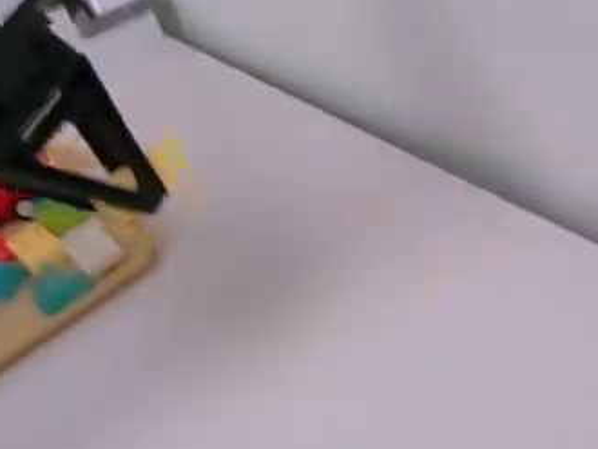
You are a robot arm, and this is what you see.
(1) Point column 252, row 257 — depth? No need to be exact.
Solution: Estimated at 53 centimeters.
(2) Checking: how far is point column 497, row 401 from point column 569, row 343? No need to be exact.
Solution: 5 centimeters
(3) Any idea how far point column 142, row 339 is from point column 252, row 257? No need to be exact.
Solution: Close to 10 centimeters.
